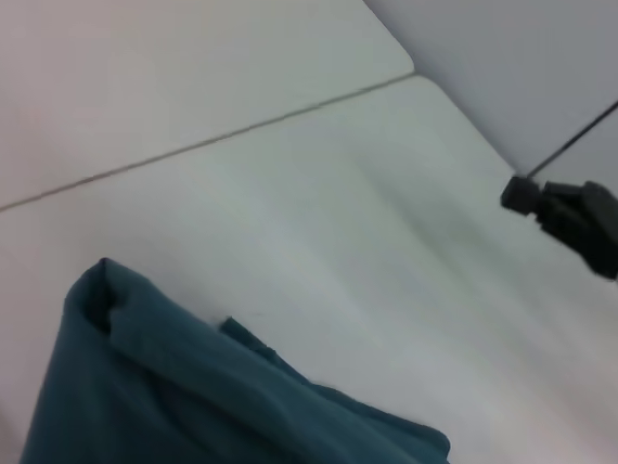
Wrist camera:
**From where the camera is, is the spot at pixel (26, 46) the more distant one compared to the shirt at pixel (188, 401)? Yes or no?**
Yes.

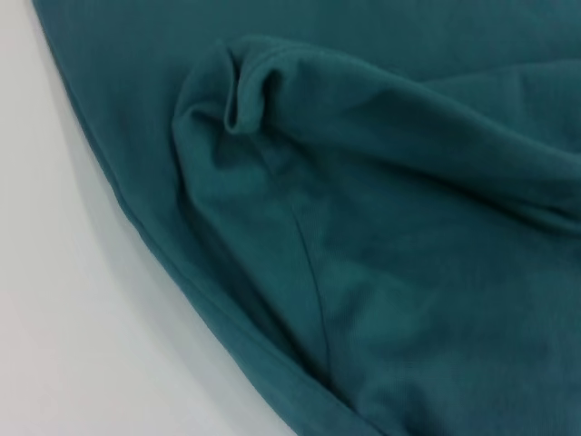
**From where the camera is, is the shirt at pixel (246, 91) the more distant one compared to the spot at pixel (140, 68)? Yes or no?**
No.

